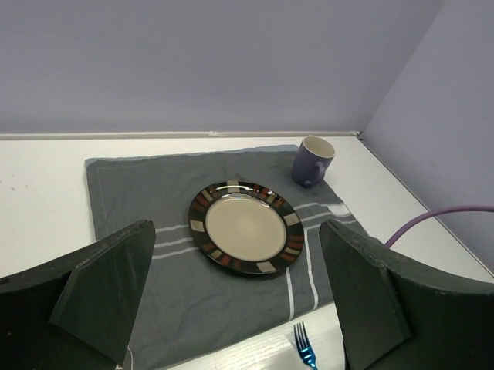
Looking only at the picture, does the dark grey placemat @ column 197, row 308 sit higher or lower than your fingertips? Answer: Lower.
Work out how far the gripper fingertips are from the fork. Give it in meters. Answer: 0.385 m.
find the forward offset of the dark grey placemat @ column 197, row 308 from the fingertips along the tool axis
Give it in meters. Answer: 0.061 m.
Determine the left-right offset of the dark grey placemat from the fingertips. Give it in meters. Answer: 0.070 m to the left.
